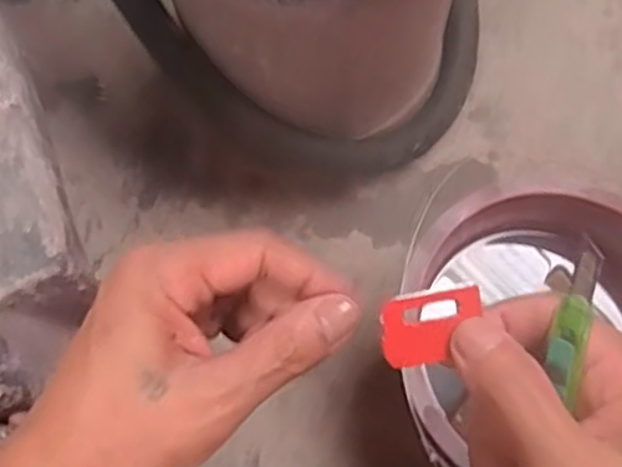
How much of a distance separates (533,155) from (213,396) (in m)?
0.721

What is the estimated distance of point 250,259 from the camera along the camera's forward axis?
279 mm

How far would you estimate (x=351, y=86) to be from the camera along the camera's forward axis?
0.732m

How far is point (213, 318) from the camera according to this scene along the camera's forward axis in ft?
1.056

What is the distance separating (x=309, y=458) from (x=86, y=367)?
575 millimetres

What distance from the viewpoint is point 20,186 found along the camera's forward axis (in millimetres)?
461

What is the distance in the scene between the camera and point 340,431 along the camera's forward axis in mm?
800

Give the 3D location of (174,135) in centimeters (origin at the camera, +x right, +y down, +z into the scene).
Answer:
(-16.7, -12.4, 90.3)

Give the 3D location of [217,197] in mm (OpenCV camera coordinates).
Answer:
(-114, -47, 901)

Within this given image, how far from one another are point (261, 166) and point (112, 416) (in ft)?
2.021

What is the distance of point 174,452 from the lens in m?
0.259

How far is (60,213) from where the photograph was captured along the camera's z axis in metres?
0.466

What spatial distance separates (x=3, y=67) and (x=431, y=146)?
0.525 metres

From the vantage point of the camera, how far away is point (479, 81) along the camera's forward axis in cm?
91.1

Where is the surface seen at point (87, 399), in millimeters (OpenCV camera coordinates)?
(-74, 54, 255)

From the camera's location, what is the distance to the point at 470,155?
0.883 metres
